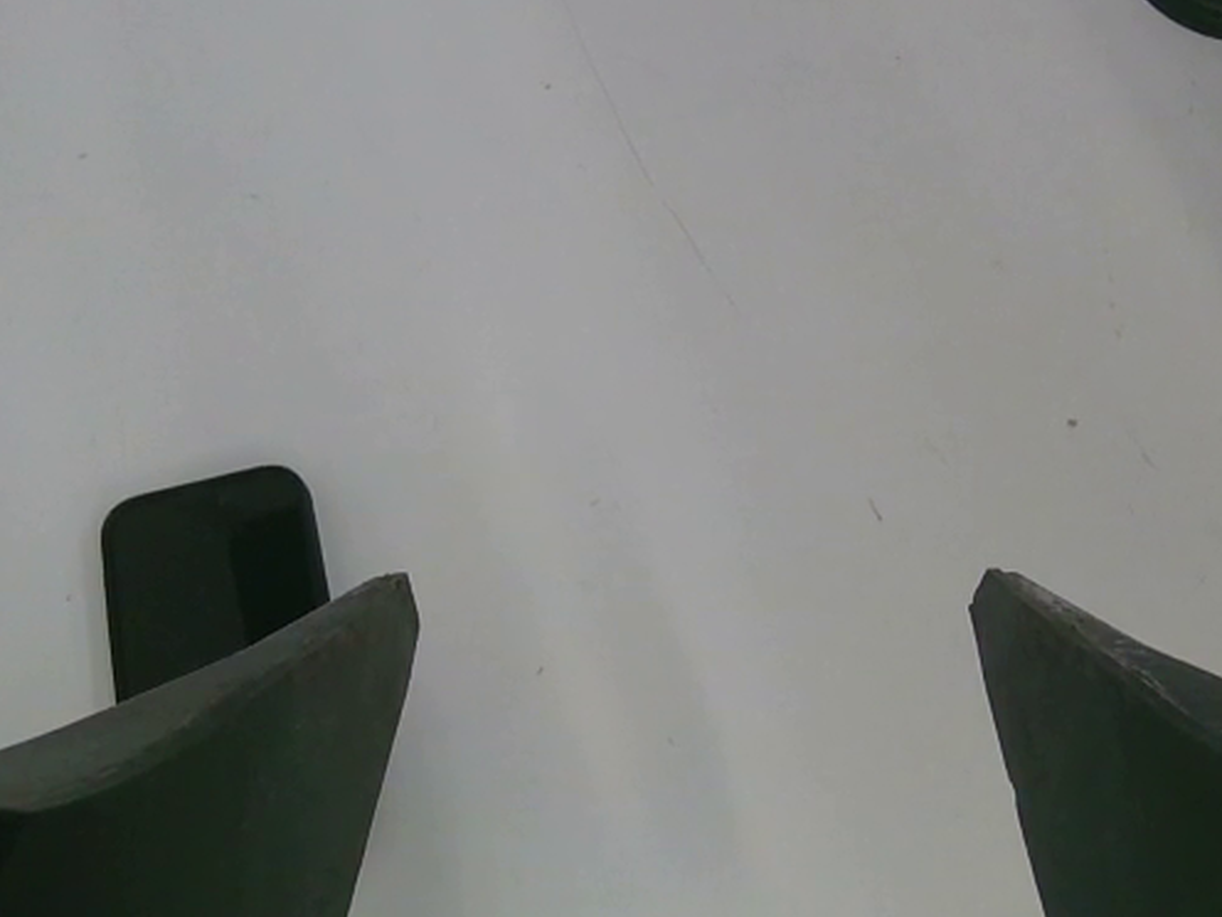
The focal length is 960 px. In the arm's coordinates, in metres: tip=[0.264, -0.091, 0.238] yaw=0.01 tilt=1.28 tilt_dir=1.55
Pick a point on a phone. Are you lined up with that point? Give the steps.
Phone: at (213, 563)
Where the gripper would land if lowered straight down: (646, 754)
Offset right in the image ~ -0.163 m
Offset up in the image ~ 0.066 m
Image right, in the arm's axes = (cos(yaw), sin(yaw)) = (cos(0.01), sin(0.01)) = (1.000, 0.010)
Image up, in the arm's axes = (-sin(yaw), cos(yaw)) = (-0.010, 1.000)
Move = offset right * image right + offset up * image up = -0.163 * (1.000, 0.010) + 0.066 * (-0.010, 1.000) = (-0.164, 0.064) m
Target = tip + move = (0.264, -0.091) + (-0.164, 0.064) = (0.100, -0.027) m
Length of the move = sqrt((-0.164)**2 + 0.064**2) = 0.176 m
Lined up (within 0.02 m)? 0.176 >= 0.02, so no
